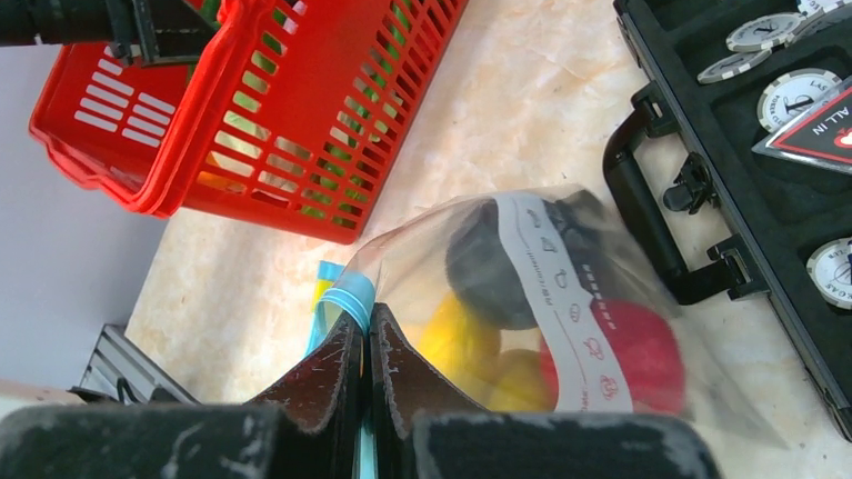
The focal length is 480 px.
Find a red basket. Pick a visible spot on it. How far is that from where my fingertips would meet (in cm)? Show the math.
Where the fingertips would meet: pixel (368, 311), depth ≈ 14.9 cm
Red basket: pixel (264, 146), depth ≈ 37.0 cm
Forward = object depth − fingertip depth = 37.0 − 14.9 = 22.1 cm
Right of the fingertips ≈ -8.5 cm
Down from the fingertips ≈ -9.6 cm
Straight-line distance = √(forward² + right² + down²) = √(22.1² + (-8.5)² + (-9.6)²) = 25.6 cm
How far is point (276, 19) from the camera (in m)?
0.349
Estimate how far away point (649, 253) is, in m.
0.333
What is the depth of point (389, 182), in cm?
51.1
